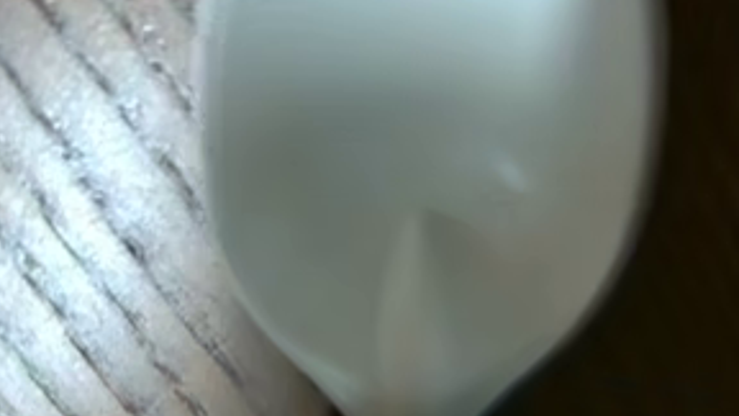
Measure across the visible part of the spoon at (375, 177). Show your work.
Actual size ≈ 3.9 cm
Endpoints: (209, 177), (645, 177)
Size in pixels = 645 − 209 = 436 px
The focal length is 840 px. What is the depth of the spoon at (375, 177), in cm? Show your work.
Depth = focal length × actual size / size in pixels = 840 × 3.9 / 436 = 7.5 cm
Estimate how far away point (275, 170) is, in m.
0.075
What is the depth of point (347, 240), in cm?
7.7
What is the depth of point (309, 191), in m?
0.076
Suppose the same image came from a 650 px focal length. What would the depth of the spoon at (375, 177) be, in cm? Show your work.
Depth = focal length × actual size / size in pixels = 650 × 3.9 / 436 = 5.8 cm
